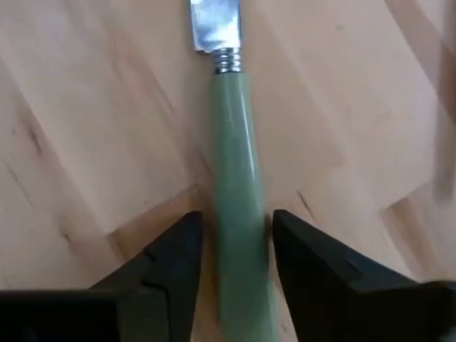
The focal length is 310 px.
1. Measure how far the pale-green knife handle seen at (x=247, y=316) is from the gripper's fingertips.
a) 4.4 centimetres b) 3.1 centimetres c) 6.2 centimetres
b
